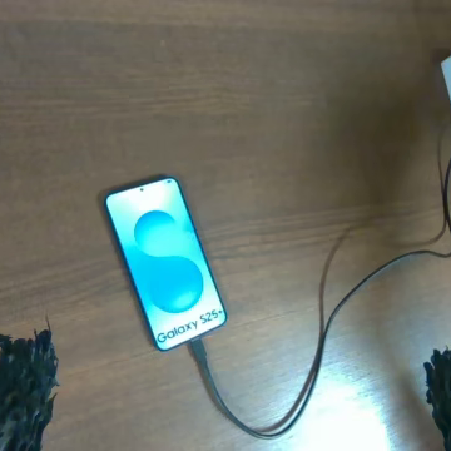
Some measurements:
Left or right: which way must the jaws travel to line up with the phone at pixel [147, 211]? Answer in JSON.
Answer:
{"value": "left"}
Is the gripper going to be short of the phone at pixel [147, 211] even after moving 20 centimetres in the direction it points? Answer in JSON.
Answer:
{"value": true}
